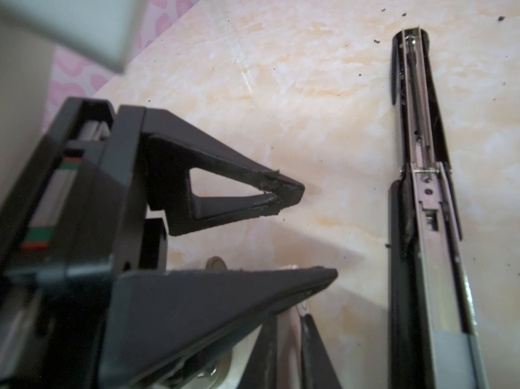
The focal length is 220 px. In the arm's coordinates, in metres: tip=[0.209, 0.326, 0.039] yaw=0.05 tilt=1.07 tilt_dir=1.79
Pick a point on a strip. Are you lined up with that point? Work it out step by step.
Strip: at (455, 348)
Going straight down, the gripper lands at: (285, 327)
Offset right in the picture ~ 0.063 m
Offset up in the picture ~ -0.008 m
Picture right, in the arm's axes = (cos(yaw), sin(yaw)) = (cos(0.05), sin(0.05)) = (0.999, 0.050)
Picture up, in the arm's axes = (-sin(yaw), cos(yaw)) = (-0.050, 0.999)
Move = offset right * picture right + offset up * picture up = 0.063 * (0.999, 0.050) + (-0.008) * (-0.050, 0.999) = (0.063, -0.005) m
New position = tip + move = (0.209, 0.326) + (0.063, -0.005) = (0.272, 0.321) m
Distance to move = sqrt(0.063**2 + (-0.005)**2) = 0.063 m
Lined up (within 0.02 m)? 0.063 >= 0.02, so no
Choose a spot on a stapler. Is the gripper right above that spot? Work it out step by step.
Stapler: at (430, 207)
Going straight down, the gripper lands at: (285, 327)
Offset right in the picture ~ 0.073 m
Offset up in the picture ~ 0.048 m
Picture right, in the arm's axes = (cos(yaw), sin(yaw)) = (cos(0.05), sin(0.05)) = (0.999, 0.050)
Picture up, in the arm's axes = (-sin(yaw), cos(yaw)) = (-0.050, 0.999)
Move = offset right * picture right + offset up * picture up = 0.073 * (0.999, 0.050) + 0.048 * (-0.050, 0.999) = (0.071, 0.052) m
New position = tip + move = (0.209, 0.326) + (0.071, 0.052) = (0.280, 0.378) m
Distance to move = sqrt(0.071**2 + 0.052**2) = 0.088 m
Lined up (within 0.02 m)? 0.088 >= 0.02, so no
